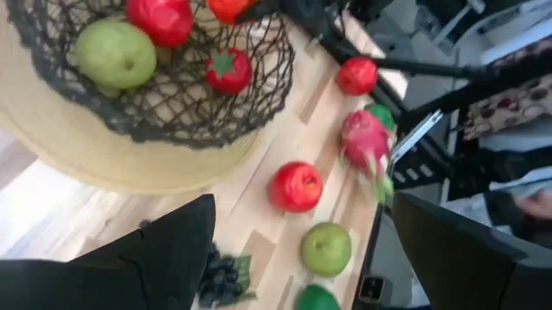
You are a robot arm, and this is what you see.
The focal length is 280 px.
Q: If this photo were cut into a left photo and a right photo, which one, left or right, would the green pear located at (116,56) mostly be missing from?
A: right
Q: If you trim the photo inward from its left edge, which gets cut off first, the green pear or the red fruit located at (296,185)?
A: the green pear
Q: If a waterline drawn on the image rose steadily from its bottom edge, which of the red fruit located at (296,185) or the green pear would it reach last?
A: the green pear
